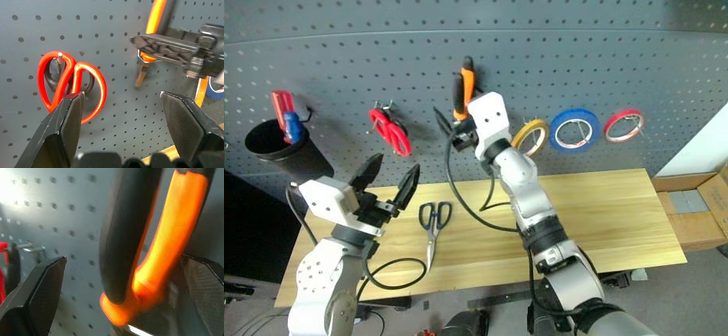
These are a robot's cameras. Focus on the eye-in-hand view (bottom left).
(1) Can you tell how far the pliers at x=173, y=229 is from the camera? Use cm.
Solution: 8.4 cm from the camera.
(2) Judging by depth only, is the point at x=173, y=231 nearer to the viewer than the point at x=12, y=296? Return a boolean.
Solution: False
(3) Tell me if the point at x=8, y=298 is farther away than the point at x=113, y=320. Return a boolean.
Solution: False
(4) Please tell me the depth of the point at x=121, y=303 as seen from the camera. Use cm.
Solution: Approximately 7.7 cm.
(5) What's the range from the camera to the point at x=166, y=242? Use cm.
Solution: I'd say 8.3 cm.
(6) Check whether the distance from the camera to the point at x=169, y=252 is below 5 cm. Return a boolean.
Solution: False
